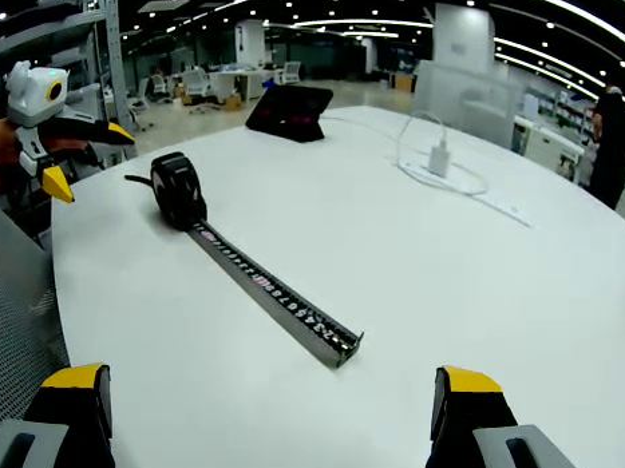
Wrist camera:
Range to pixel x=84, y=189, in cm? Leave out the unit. 42.0
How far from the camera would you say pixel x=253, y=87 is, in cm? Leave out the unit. 406.6
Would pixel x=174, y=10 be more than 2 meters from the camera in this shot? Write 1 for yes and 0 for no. 1
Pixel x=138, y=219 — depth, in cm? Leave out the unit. 33.6
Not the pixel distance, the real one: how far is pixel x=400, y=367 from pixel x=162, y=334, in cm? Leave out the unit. 19.3
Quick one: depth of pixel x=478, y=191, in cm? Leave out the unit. 46.2
